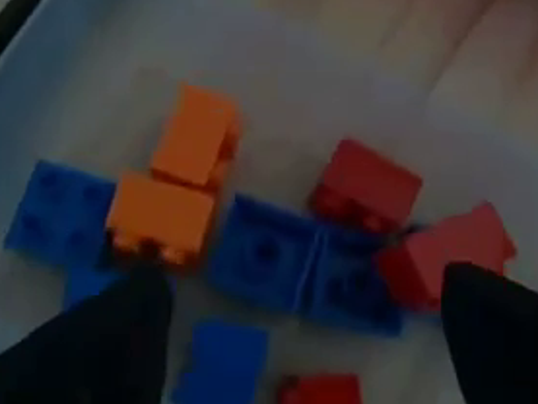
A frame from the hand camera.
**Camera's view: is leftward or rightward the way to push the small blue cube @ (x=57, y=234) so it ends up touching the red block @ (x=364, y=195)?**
Rightward.

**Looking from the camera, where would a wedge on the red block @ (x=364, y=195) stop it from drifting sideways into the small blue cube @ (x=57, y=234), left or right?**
Left.

